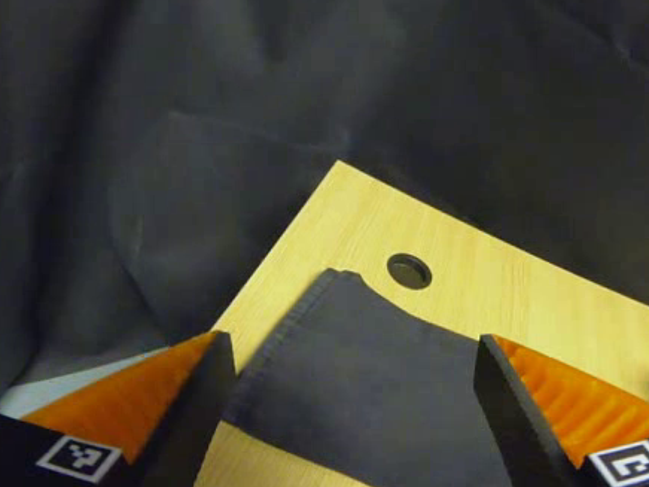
Depth ordering question: the spot at pixel 503,189 in front of the spot at pixel 646,85 relative to the camera?
nope
So which is further, the spot at pixel 170,283 or the spot at pixel 91,167?
the spot at pixel 170,283
Report the depth value at the spot at pixel 423,392.
42.7cm
The spot at pixel 529,405 is how far from the camera?
11.1cm
The spot at pixel 442,256 is how far from the camera?
60.1cm
